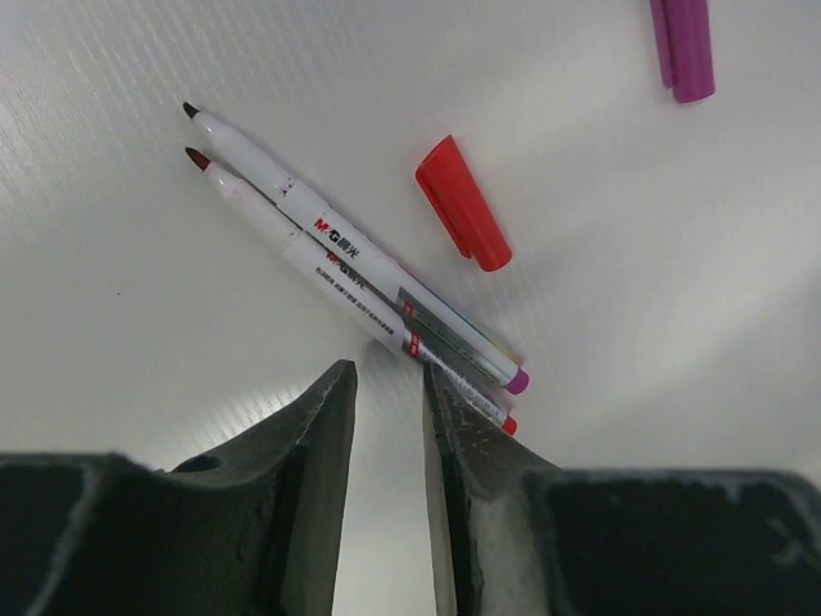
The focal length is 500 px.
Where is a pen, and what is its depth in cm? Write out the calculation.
Position in the image: (321, 266)
Edges: (337, 304), (359, 279)
Apparent span = √((359 − 337)² + (304 − 279)²) = 33 px
Physical span ≈ 1.0 cm
Distance = focal length × physical span / apparent span = 500 × 1.0 / 33 = 15.2 cm
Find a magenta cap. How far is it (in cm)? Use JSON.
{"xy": [680, 19], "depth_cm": 14.6}
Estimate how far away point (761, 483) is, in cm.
3.4
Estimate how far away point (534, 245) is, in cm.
16.4
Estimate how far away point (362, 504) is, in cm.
17.9
